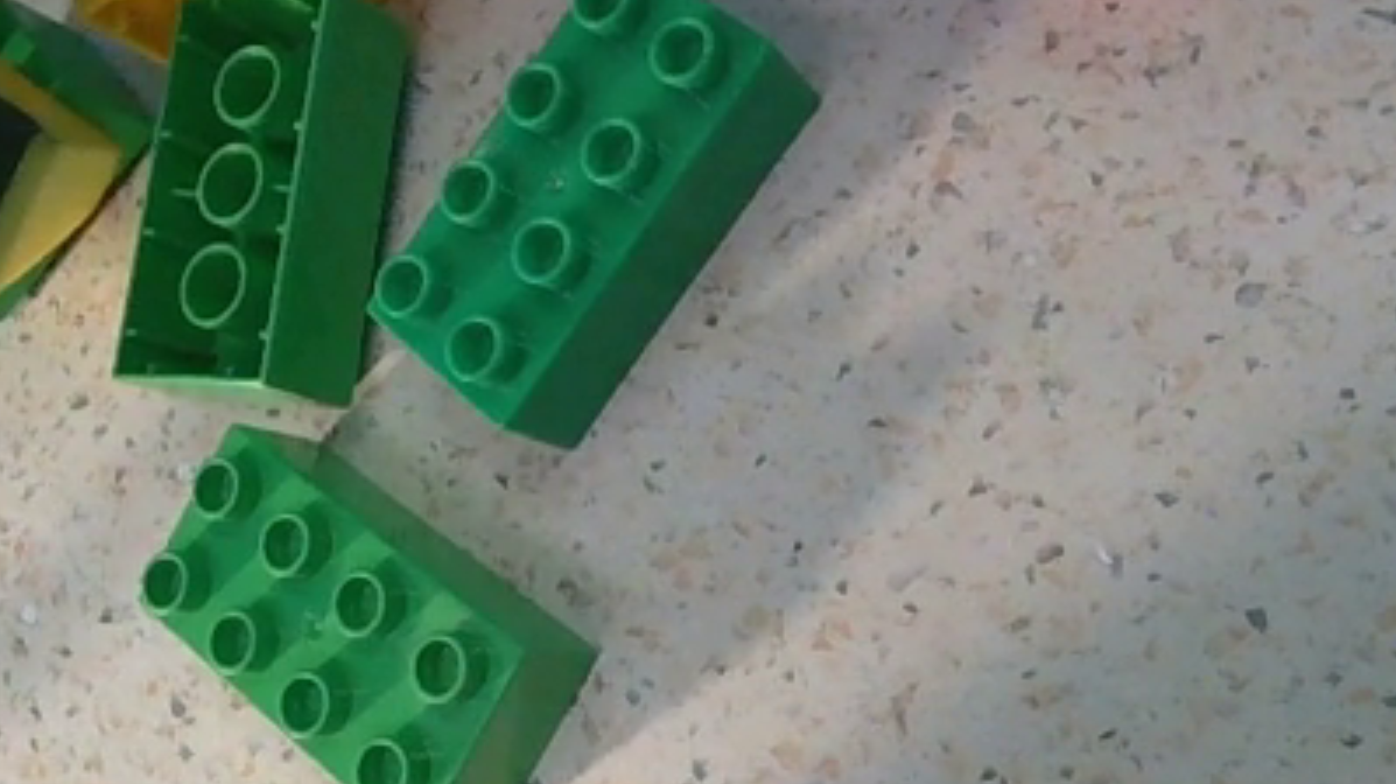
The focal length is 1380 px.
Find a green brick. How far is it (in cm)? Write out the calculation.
Pixel: (656, 110)
Edges: (455, 385), (721, 11)
Size in the image = sqrt((721 - 455)^2 + (385 - 11)^2) = 459 px
Physical size: about 6.1 cm
Depth = focal length * physical size / size in the image = 1380 * 6.1 / 459 = 18.3 cm
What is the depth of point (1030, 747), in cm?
17.0
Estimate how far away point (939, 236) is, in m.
0.186
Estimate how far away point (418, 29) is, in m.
0.228
